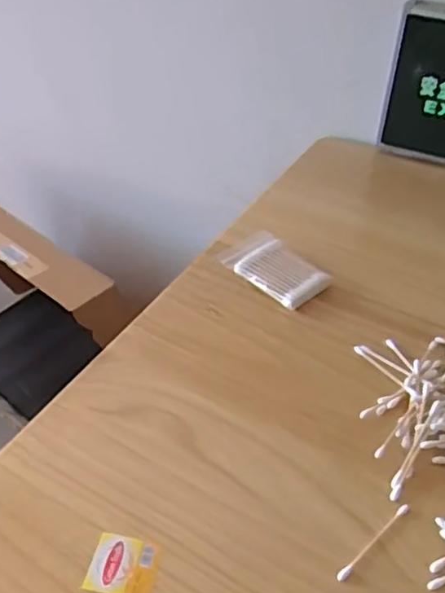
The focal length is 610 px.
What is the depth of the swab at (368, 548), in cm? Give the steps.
Edges: (407, 504), (337, 581)
True size ≈ 6.6 cm
Size in the image = sqrt((407 - 337)^2 + (581 - 504)^2) = 104 px
Distance from the camera = focal length * true size / size in the image = 610 * 6.6 / 104 = 38.7 cm
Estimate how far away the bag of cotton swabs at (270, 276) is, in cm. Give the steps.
Edges: (240, 245), (313, 298)
True size ≈ 8.3 cm
Size in the image = sqrt((313 - 240)^2 + (298 - 245)^2) = 90 px
Distance from the camera = focal length * true size / size in the image = 610 * 8.3 / 90 = 56.3 cm
